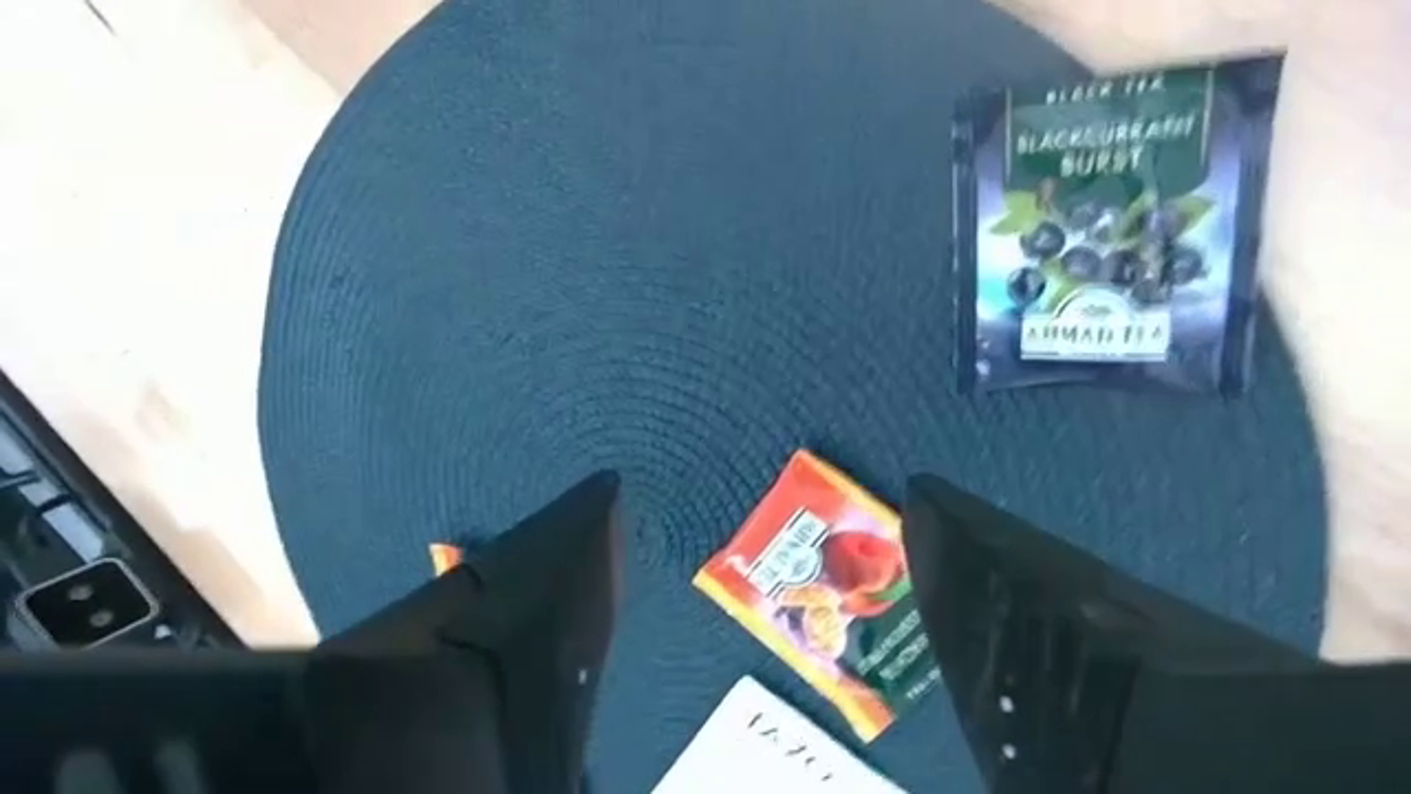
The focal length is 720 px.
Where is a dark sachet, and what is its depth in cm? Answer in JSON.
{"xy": [1110, 164], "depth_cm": 16.5}
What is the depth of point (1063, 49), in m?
0.168
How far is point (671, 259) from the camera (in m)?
0.221
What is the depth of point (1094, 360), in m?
0.178
